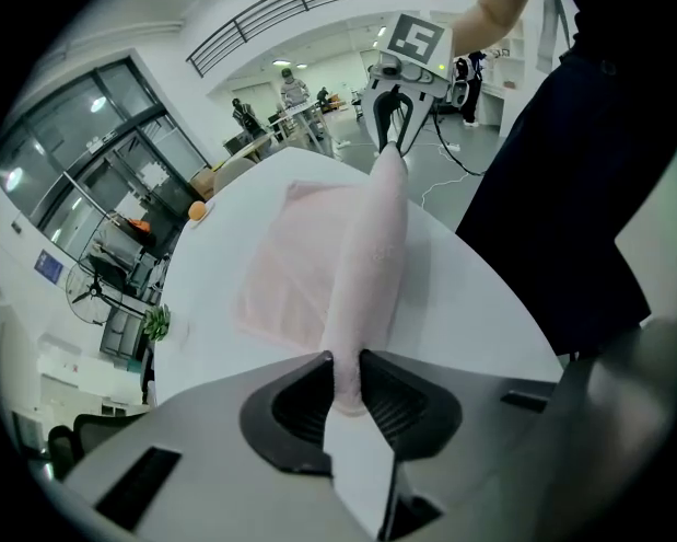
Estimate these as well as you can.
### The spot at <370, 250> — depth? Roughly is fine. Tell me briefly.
Approximately 13 centimeters.

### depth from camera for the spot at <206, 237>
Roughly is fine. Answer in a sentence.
I'd estimate 43 centimeters.

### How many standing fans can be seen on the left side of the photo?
There is one fan.

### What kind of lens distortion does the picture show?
Strong fisheye curving with dark corners

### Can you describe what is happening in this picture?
Two grippers hold opposite ends of a pale pink cloth over a white table in a bright indoor room, with a person in dark clothes standing at the right.

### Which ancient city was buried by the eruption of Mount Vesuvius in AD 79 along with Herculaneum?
Pompeii

